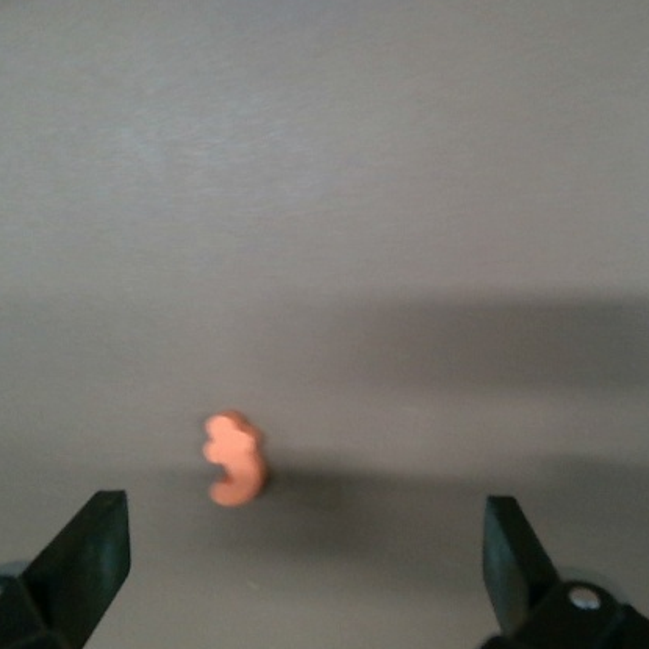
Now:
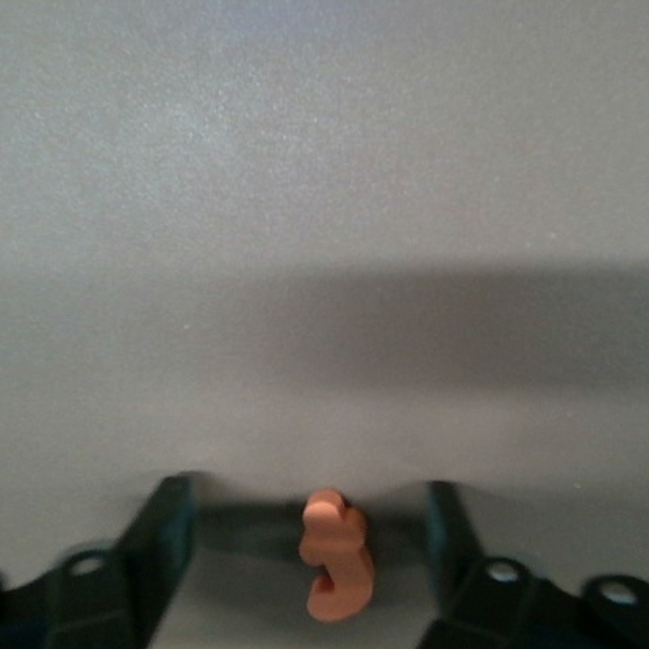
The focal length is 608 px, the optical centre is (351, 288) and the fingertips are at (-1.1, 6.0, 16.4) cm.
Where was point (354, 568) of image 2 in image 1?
[246, 465]
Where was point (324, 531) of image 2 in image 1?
[222, 437]
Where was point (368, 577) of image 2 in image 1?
[258, 472]
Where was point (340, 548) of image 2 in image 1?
[234, 450]
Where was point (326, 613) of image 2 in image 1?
[224, 498]
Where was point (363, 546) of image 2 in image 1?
[254, 450]
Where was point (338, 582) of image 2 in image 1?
[234, 476]
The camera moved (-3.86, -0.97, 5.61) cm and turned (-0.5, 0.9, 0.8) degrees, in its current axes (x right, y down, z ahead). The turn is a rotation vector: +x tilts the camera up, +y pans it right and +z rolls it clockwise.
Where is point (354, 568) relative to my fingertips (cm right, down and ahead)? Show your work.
In image 1: (246, 465)
Lens distortion: small
Without the rotation = (246, 465) rotated by (0.5, -0.9, -0.8) degrees = (239, 461)
Disparity in x = 239 - 354 = -115 px
Pixels from centre = 239 - 351 = -112 px
Depth = (focal length * move right - pixels from centre * move ahead) / disparity = (608 * (-3.86) - (-112) * 5.61) / (-115) = (-2346.88 - (-628.32)) / (-115) = -1718.56 / (-115) = 14.9 cm
Right of the camera = (x - centre x) * depth / focal length = (354 - 351) * 14.9 / 608 = 0.1 cm
Down from the camera = (y - centre y) * depth / focal length = (568 - 288) * 14.9 / 608 = 6.9 cm
Offset = (right, down, depth) - fingertips = (0.1, 6.9, 14.9) - (-1.1, 6.0, 16.4) = (1.2, 0.9, -1.5) cm
Would the fingertips close on that exact spot? yes
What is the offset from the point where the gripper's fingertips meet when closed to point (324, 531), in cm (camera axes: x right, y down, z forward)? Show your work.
In image 1: (222, 437)
Lens distortion: small
Without the rotation = (222, 437) rotated by (0.5, -0.9, -0.8) degrees = (214, 434)
Disparity in x = 214 - 324 = -110 px
Pixels from centre = 214 - 351 = -137 px
Depth = (focal length * move right - pixels from centre * move ahead) / disparity = (608 * (-3.86) - (-137) * 5.61) / (-110) = (-2346.88 - (-768.57)) / (-110) = -1578.31 / (-110) = 14.3 cm
Right of the camera = (x - centre x) * depth / focal length = (324 - 351) * 14.3 / 608 = -0.6 cm
Down from the camera = (y - centre y) * depth / focal length = (531 - 288) * 14.3 / 608 = 5.7 cm
Offset = (right, down, depth) - fingertips = (-0.6, 5.7, 14.3) - (-1.1, 6.0, 16.4) = (0.5, -0.3, -2.1) cm
Would the fingertips close on that exact spot? yes
